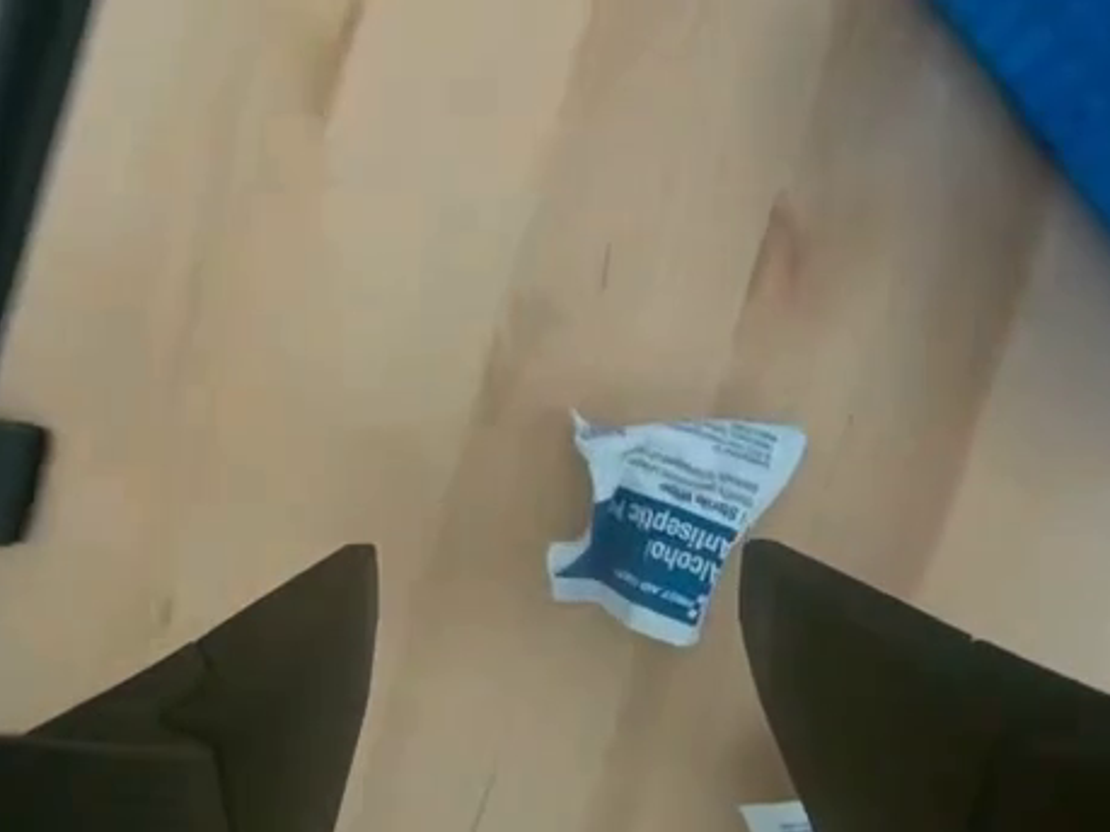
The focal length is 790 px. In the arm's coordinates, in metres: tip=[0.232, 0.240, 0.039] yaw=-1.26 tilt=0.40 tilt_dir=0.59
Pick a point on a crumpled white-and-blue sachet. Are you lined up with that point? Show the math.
Crumpled white-and-blue sachet: at (666, 526)
Going straight down, the gripper lands at: (575, 539)
Gap right in the picture ≈ 0.018 m
Gap up in the picture ≈ 0.003 m
Picture right, in the arm's axes = (cos(yaw), sin(yaw)) = (cos(-1.26), sin(-1.26)) = (0.306, -0.952)
Picture up, in the arm's axes = (-sin(yaw), cos(yaw)) = (0.952, 0.306)
Move = gap right × picture right + gap up × picture up = 0.018 × (0.306, -0.952) + 0.003 × (0.952, 0.306) = (0.008, -0.016) m
Target = tip + move = (0.232, 0.240) + (0.008, -0.016) = (0.240, 0.224) m
Length of the move = √(0.008² + (-0.016)²) = 0.018 m
Lined up (within 0.02 m)? 0.018 < 0.02, so yes
